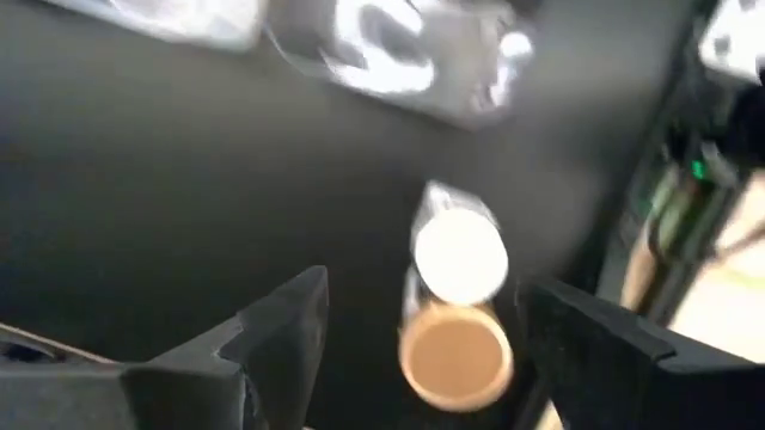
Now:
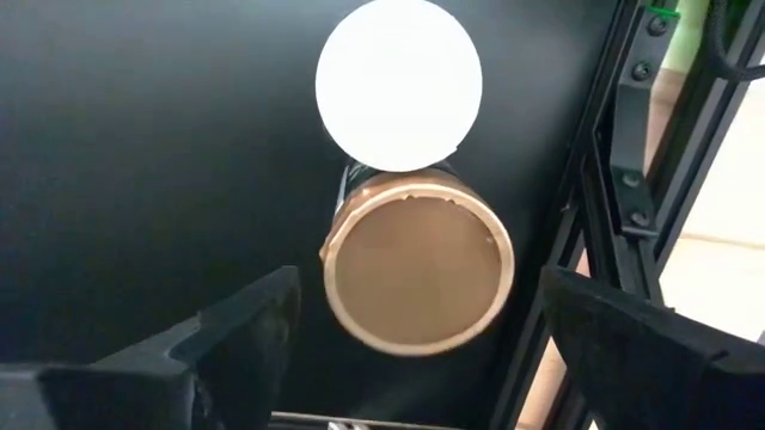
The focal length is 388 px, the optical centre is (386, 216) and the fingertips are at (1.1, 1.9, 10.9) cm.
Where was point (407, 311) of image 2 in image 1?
[448, 381]
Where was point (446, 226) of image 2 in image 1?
[478, 339]
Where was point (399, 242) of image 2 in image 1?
[450, 344]
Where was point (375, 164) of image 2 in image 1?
[444, 299]
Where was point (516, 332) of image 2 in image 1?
[523, 405]
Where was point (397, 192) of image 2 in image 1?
[453, 317]
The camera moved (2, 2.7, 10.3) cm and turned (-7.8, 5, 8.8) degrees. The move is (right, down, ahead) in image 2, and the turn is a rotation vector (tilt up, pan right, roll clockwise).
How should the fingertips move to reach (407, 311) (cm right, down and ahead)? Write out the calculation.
Match in image 1: (448, 381)
Lens distortion: small
With the camera's turn undone = (448, 381) rotated by (7.8, -5, -8.8) degrees = (431, 312)
Disparity in x = 431 − 407 = 24 px
Pixels from centre = 431 − 386 = 45 px
Depth = (focal length × move right − pixels from centre × move ahead) / disparity = (388 × 2 − 45 × 10.3) / 24 = (776 − 463.5) / 24 = 312.5 / 24 = 13.0 cm
Right of the camera = (x − centre x) × depth / focal length = (407 − 386) × 13.0 / 388 = 0.7 cm
Down from the camera = (y − centre y) × depth / focal length = (311 − 216) × 13.0 / 388 = 3.2 cm
Offset = (right, down, depth) − fingertips = (0.7, 3.2, 13.0) − (1.1, 1.9, 10.9) = (-0.4, 1.3, 2.1) cm
Between the fingers? no
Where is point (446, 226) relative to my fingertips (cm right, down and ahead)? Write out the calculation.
Match in image 1: (478, 339)
Lens distortion: small
With the camera's turn undone = (478, 339) rotated by (7.8, -5, -8.8) degrees = (454, 269)
Disparity in y = 269 − 226 = 43 px
Pixels from centre = 269 − 216 = 53 px
Depth = (focal length × move down − pixels from centre × move ahead) / disparity = (388 × 2.7 − 53 × 10.3) / 43 = (1047.6 − 545.9) / 43 = 501.7 / 43 = 11.7 cm
Right of the camera = (x − centre x) × depth / focal length = (446 − 386) × 11.7 / 388 = 1.8 cm
Down from the camera = (y − centre y) × depth / focal length = (226 − 216) × 11.7 / 388 = 0.3 cm
Offset = (right, down, depth) − fingertips = (1.8, 0.3, 11.7) − (1.1, 1.9, 10.9) = (0.7, -1.6, 0.8) cm
Between the fingers? maybe
